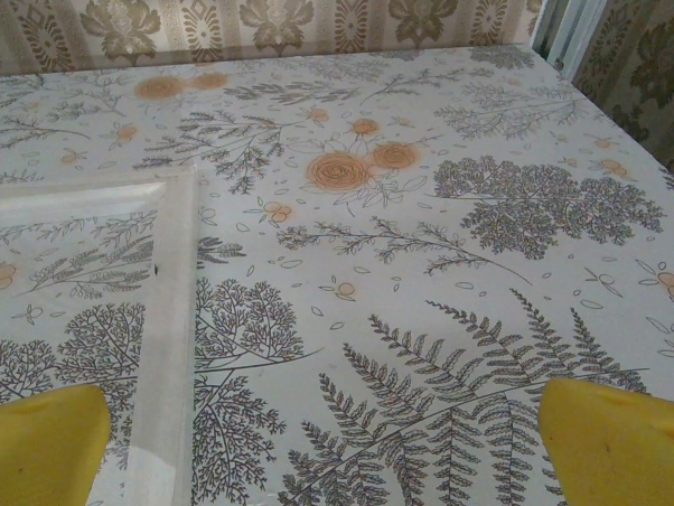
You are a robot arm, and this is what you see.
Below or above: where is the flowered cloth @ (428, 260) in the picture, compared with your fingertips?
above

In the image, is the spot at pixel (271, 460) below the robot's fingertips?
yes

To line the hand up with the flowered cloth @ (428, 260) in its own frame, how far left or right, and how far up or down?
5.7 cm right, then 3.6 cm down

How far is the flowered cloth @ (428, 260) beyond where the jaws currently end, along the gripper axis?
13.3 cm

